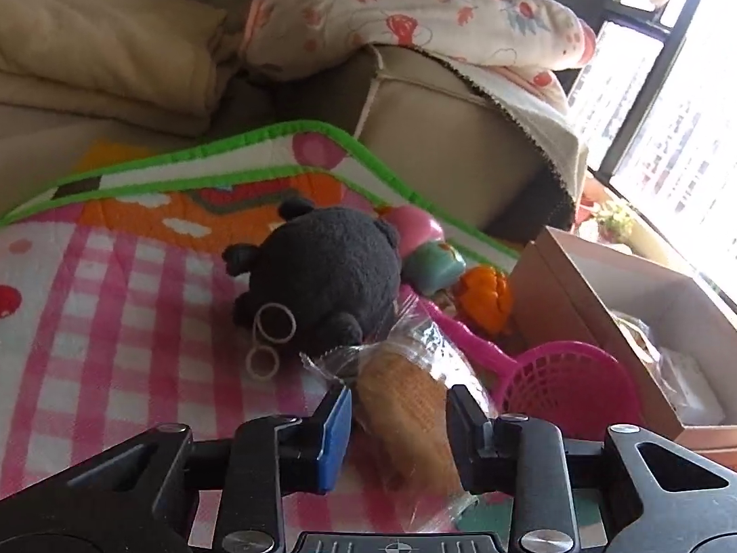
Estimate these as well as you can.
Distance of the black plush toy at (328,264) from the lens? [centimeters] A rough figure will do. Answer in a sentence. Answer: The camera sees the black plush toy at (328,264) at a depth of 24 cm.
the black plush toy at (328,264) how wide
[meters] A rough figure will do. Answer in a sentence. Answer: A grasp on the black plush toy at (328,264) requires a jaw opening of about 0.09 m.
